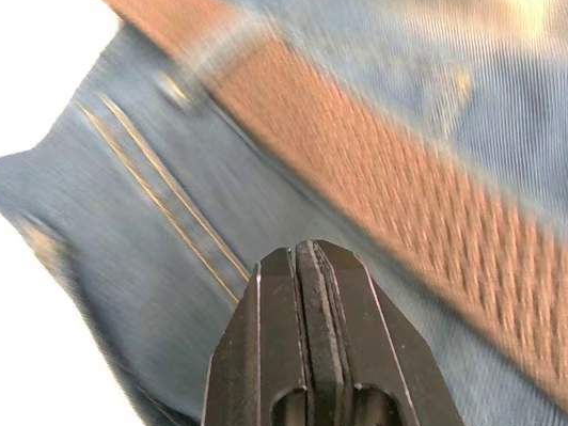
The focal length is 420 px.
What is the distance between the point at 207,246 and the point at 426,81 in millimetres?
83

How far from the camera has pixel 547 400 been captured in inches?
3.36

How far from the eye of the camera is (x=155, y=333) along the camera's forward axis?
10.9cm

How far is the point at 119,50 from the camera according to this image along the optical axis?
0.146 m

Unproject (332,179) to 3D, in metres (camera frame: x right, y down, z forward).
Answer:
(0.013, -0.009, 0.113)

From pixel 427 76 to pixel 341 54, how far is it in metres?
0.028

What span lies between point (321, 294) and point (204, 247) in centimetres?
5.4

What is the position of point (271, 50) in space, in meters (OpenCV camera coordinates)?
(-0.004, -0.053, 0.137)

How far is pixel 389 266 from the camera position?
104mm

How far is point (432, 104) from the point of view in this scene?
0.126 metres

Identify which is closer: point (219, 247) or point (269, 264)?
point (269, 264)

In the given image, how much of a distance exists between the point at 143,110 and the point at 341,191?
69 millimetres

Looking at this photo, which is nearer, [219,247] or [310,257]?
[310,257]

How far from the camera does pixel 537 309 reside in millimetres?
89

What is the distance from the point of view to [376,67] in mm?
134

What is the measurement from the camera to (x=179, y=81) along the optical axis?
13.2 cm

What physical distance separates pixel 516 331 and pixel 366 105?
7.2 centimetres

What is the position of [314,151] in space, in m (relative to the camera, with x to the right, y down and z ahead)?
(0.008, -0.017, 0.117)

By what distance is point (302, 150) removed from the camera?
0.118 m

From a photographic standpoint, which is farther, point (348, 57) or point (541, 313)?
point (348, 57)

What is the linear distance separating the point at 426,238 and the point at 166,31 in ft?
0.342
